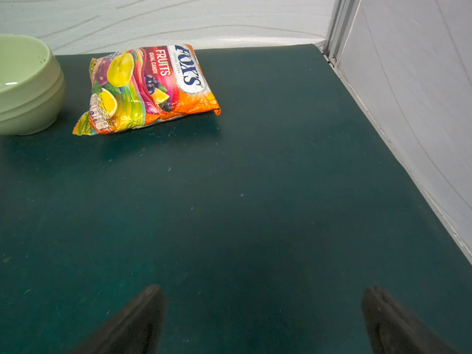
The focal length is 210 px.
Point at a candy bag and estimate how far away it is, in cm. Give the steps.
Position in the image: (150, 86)
Endpoints: (133, 49), (147, 125)
Size in the image = sqrt((147 - 133)**2 + (125 - 49)**2) = 77 px
Physical size ~ 9.7 cm
Depth = focal length * physical size / size in the image = 210 * 9.7 / 77 = 26.5 cm
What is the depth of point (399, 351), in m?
0.067
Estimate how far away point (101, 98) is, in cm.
23.4
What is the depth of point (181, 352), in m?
0.151
